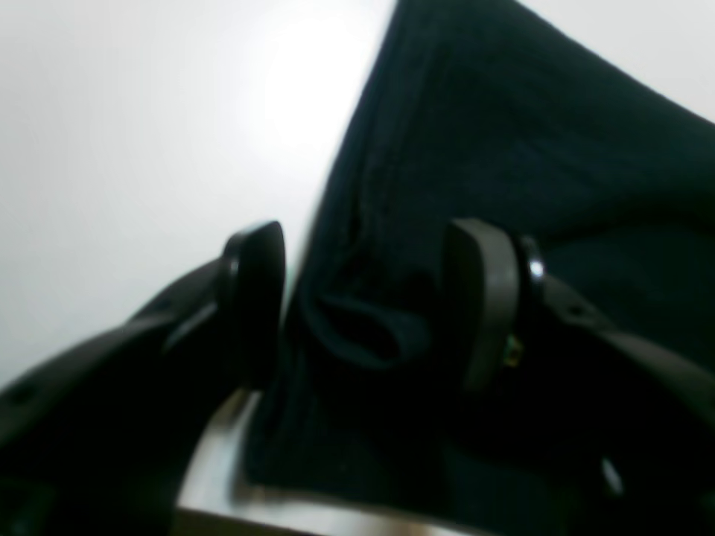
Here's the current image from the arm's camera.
Camera-to-pixel <26, 316> range?
Answer:
4.4 inches
Estimate the camera's range to pixel <42, 67>.
Answer:
4.6 inches
Between pixel <4, 289> and pixel <26, 316>, what's the distance?
Answer:
0.3 inches
As seen in the photo, which lies farther from the camera: pixel <389, 21> or pixel <90, 284>?
Answer:
pixel <389, 21>
Using depth, how far is pixel <389, 21> from pixel <163, 84>?
Answer:
3.1 inches
Pixel <163, 84> is less than 2.9 inches from camera, true? (Y/N)
Answer:
N
Tell me the distance from the viewpoint to pixel <4, 289>.
Answer:
4.3 inches
I want to know how far pixel <21, 103> is from the camera.
Answer:
4.5 inches
